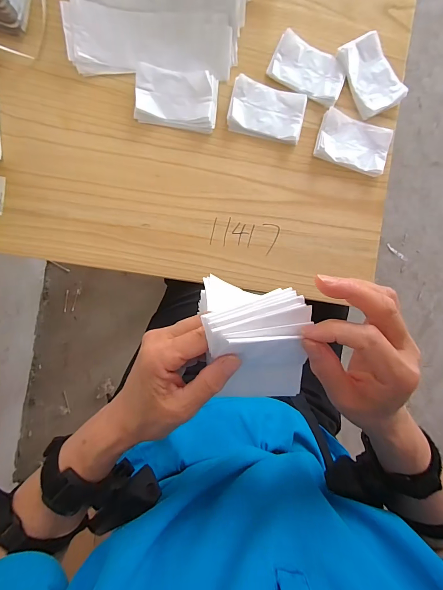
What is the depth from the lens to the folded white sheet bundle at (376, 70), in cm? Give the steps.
Edges: (352, 40), (387, 110)
Actual size across the line of sight: about 14.0 cm
Size in pixels = sqrt((387 - 352)^2 + (110 - 40)^2) = 78 px
Focal length: about 320 px
Distance = focal length * actual size / size in pixels = 320 * 14.0 / 78 = 57.4 cm
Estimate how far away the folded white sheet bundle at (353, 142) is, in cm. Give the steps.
Edges: (318, 130), (387, 155)
Actual size across the line of sight: about 13.1 cm
Size in pixels = sqrt((387 - 318)^2 + (155 - 130)^2) = 73 px
Distance = focal length * actual size / size in pixels = 320 * 13.1 / 73 = 57.4 cm
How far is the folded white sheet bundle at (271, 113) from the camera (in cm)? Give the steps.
Edges: (230, 100), (304, 117)
Actual size across the line of sight: about 13.1 cm
Size in pixels = sqrt((304 - 230)^2 + (117 - 100)^2) = 76 px
Distance = focal length * actual size / size in pixels = 320 * 13.1 / 76 = 55.2 cm
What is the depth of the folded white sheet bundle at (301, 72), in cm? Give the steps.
Edges: (274, 51), (342, 89)
Actual size across the line of sight: about 13.5 cm
Size in pixels = sqrt((342 - 274)^2 + (89 - 51)^2) = 78 px
Distance = focal length * actual size / size in pixels = 320 * 13.5 / 78 = 55.4 cm
